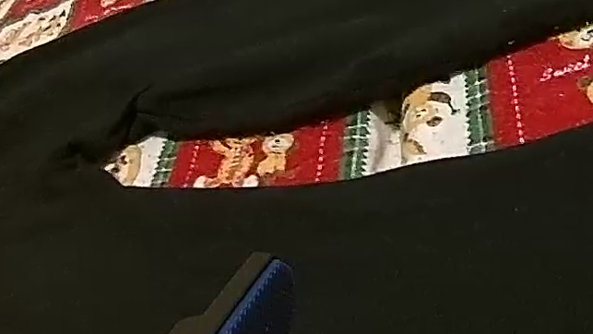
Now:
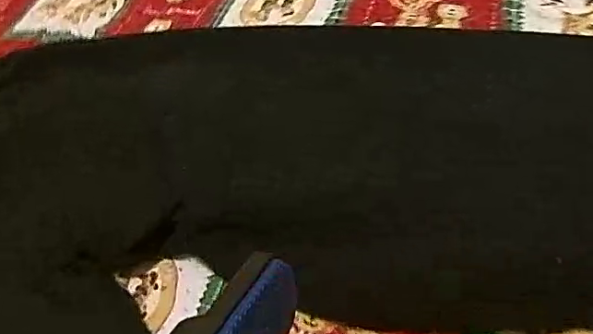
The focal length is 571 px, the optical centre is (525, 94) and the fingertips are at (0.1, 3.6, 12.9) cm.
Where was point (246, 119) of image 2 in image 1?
[179, 40]
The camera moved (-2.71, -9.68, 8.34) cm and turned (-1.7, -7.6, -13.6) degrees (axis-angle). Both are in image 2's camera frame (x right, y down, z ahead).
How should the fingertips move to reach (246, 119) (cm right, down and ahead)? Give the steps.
In image 1: (179, 40)
Lens distortion: too large to triangulate
Depth ≈ 24.0 cm
Right of the camera ≈ -12.8 cm
Down from the camera ≈ 1.1 cm
From the fingertips = (right, down, depth) - fingertips = (-12.8, 1.1, 24.0) - (0.1, 3.6, 12.9) = (-12.9, -2.5, 11.1) cm
Between the fingers? no
